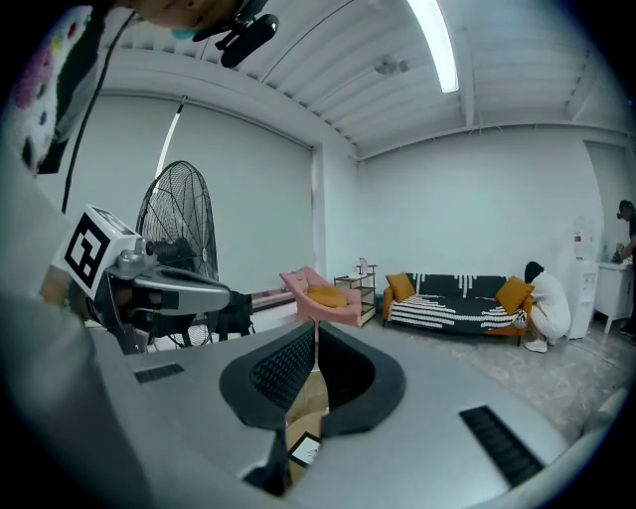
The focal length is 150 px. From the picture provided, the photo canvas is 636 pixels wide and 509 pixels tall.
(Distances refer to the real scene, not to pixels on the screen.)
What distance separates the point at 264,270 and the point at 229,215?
66.1cm

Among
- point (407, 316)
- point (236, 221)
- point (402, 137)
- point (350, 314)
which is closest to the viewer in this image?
point (350, 314)

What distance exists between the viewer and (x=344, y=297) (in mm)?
1306

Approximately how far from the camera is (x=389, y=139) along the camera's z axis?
2019 mm

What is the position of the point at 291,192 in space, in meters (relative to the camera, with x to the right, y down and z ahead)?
(-0.340, -0.748, 1.771)

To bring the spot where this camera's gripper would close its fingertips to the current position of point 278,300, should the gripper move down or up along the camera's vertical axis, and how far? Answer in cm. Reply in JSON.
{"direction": "down", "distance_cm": 53.2}

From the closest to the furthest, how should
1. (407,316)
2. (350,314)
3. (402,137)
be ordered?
(350,314)
(407,316)
(402,137)

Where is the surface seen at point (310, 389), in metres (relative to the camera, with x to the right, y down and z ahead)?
(-0.042, 0.672, 0.586)

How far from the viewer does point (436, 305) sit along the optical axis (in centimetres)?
138.4

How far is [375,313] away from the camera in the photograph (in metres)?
2.10

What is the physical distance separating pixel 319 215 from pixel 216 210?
121.3 cm

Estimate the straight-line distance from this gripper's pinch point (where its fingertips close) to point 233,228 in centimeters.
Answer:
146.3

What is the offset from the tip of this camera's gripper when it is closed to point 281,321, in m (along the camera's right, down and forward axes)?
(-0.372, 0.648, 1.315)

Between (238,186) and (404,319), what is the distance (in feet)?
7.57

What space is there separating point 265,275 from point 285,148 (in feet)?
5.29

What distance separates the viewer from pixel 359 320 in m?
1.11

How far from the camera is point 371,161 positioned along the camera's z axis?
243.2 centimetres

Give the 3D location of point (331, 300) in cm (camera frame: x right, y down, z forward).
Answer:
(10.2, 39.8, 120.3)

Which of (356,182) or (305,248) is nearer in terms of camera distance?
(305,248)

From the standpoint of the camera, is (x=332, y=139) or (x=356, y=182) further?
(x=356, y=182)

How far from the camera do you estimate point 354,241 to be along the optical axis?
7.720ft

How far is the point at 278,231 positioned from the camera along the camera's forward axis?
165.1 cm

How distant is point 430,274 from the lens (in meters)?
1.84

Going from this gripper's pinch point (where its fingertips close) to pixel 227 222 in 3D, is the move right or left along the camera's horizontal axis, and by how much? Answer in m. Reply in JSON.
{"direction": "left", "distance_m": 0.847}

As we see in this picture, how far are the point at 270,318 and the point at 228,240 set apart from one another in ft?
2.87

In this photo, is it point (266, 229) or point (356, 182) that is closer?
point (266, 229)

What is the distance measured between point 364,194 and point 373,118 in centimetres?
124.7
